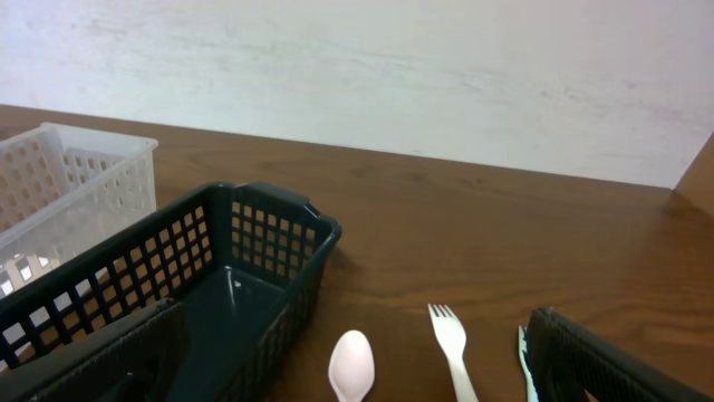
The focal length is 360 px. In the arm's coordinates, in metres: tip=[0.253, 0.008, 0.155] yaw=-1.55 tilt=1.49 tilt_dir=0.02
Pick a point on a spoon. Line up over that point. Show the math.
Spoon: at (351, 365)
Where the gripper would land: below the image
Offset right in the image ≈ 0.007 m
Offset up in the image ≈ 0.104 m
Image right, in the arm's axes = (cos(yaw), sin(yaw)) = (cos(-1.55), sin(-1.55)) = (0.021, -1.000)
Image up, in the arm's axes = (-sin(yaw), cos(yaw)) = (1.000, 0.021)
Move = offset right × image right + offset up × image up = 0.007 × (0.021, -1.000) + 0.104 × (1.000, 0.021) = (0.104, -0.005) m
New position = tip + move = (0.253, 0.008) + (0.104, -0.005) = (0.357, 0.003) m
Length of the move = √(0.104² + (-0.005)²) = 0.104 m
Lined up already (within 0.02 m)? 0.104 ≥ 0.02, so no
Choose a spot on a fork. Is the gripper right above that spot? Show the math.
Fork: at (452, 340)
Where the gripper would land: below the image
Offset right in the image ≈ 0.090 m
Offset up in the image ≈ 0.137 m
Image right, in the arm's axes = (cos(yaw), sin(yaw)) = (cos(-1.55), sin(-1.55)) = (0.021, -1.000)
Image up, in the arm's axes = (-sin(yaw), cos(yaw)) = (1.000, 0.021)
Move = offset right × image right + offset up × image up = 0.090 × (0.021, -1.000) + 0.137 × (1.000, 0.021) = (0.139, -0.087) m
New position = tip + move = (0.253, 0.008) + (0.139, -0.087) = (0.392, -0.079) m
Length of the move = √(0.139² + (-0.087)²) = 0.164 m
Lined up (within 0.02 m)? 0.164 ≥ 0.02, so no
